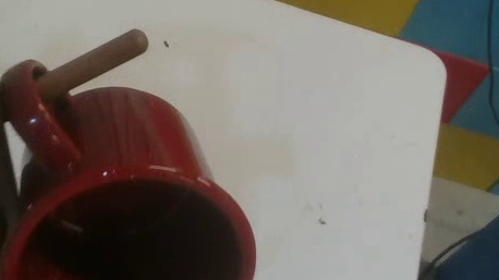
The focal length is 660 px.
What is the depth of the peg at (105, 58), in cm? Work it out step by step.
True size ≈ 4.5 cm
Edges: (40, 91), (146, 38)
Size in pixels = √((146 − 40)² + (91 − 38)²) = 119 px
Depth = focal length × true size / size in pixels = 660 × 4.5 / 119 = 25.0 cm
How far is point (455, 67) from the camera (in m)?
1.065
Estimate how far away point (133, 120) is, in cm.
27.2
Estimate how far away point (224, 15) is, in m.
0.664
